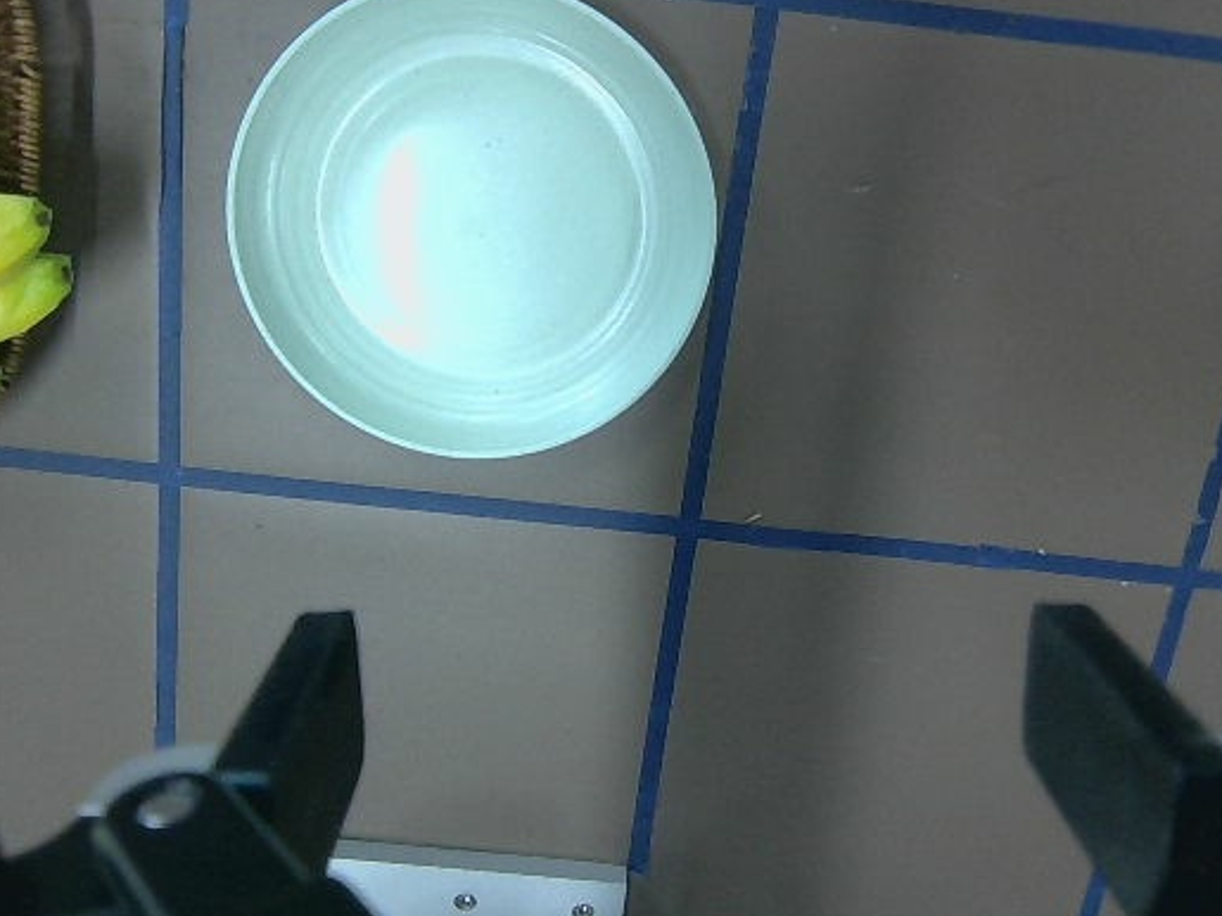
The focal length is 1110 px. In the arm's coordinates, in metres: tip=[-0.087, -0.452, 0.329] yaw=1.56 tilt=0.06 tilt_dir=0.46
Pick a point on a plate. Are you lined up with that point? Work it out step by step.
Plate: at (468, 210)
Going straight down, the gripper lands at: (633, 254)
Offset right in the image ≈ -0.069 m
Offset up in the image ≈ 0.020 m
Image right, in the arm's axes = (cos(yaw), sin(yaw)) = (cos(1.56), sin(1.56)) = (0.011, 1.000)
Image up, in the arm's axes = (-sin(yaw), cos(yaw)) = (-1.000, 0.011)
Move = offset right × image right + offset up × image up = -0.069 × (0.011, 1.000) + 0.020 × (-1.000, 0.011) = (-0.021, -0.069) m
New position = tip + move = (-0.087, -0.452) + (-0.021, -0.069) = (-0.108, -0.521) m
Length of the move = √((-0.021)² + (-0.069)²) = 0.072 m
Lined up (within 0.02 m)? 0.072 ≥ 0.02, so no
